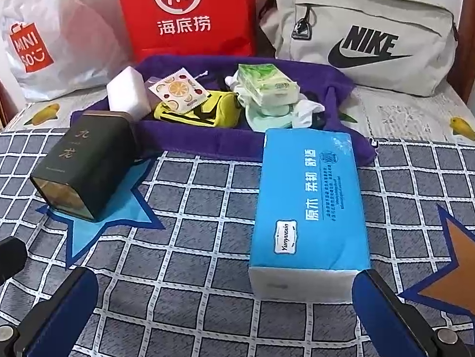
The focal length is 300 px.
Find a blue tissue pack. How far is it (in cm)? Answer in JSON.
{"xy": [309, 235], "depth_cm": 20.3}
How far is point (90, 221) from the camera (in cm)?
30.8
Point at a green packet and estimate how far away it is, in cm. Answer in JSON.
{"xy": [269, 86], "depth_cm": 33.0}
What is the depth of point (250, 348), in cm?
20.5
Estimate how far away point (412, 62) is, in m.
0.39
